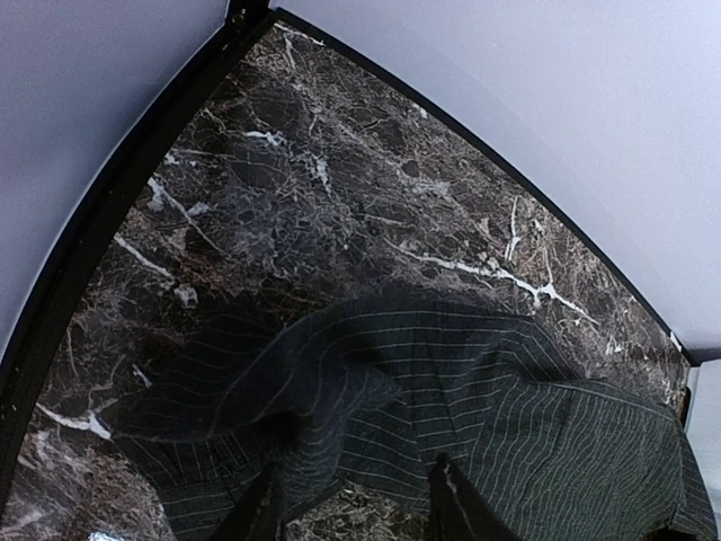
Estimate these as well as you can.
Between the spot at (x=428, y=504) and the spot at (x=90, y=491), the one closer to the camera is the spot at (x=90, y=491).
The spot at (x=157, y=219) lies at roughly 224 millimeters from the camera.
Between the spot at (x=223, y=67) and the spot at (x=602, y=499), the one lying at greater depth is the spot at (x=602, y=499).
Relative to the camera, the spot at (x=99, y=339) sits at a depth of 197 millimeters.
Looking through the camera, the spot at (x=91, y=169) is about 223 millimeters away.
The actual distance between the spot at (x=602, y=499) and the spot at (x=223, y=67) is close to 601 millimeters.
